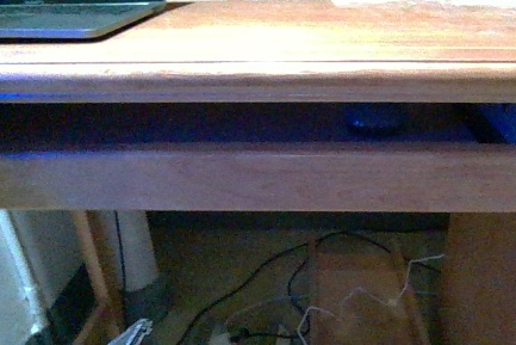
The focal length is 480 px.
To line up with the gripper, the mouse at [377, 119] should be shifted sideways, as seen in the image, to the left.
To place the mouse at [377, 119] at the shallow tray at [235, 177], the robot would have to move it horizontally to the left in the image.
Sliding the shallow tray at [235, 177] over to the mouse at [377, 119] would move it in the image in this vertical direction: up.
